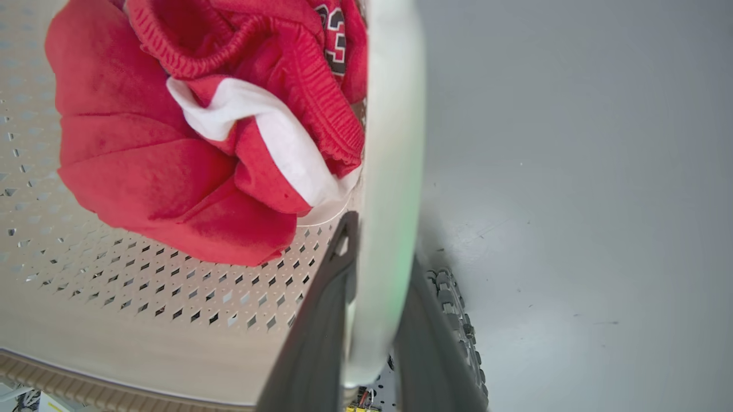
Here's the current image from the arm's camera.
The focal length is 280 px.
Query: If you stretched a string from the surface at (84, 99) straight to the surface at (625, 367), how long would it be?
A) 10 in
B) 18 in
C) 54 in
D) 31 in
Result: D) 31 in
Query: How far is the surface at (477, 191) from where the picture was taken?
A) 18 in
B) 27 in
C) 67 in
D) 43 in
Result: A) 18 in
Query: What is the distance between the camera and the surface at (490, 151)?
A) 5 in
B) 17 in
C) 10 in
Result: B) 17 in
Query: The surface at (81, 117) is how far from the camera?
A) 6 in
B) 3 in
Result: A) 6 in
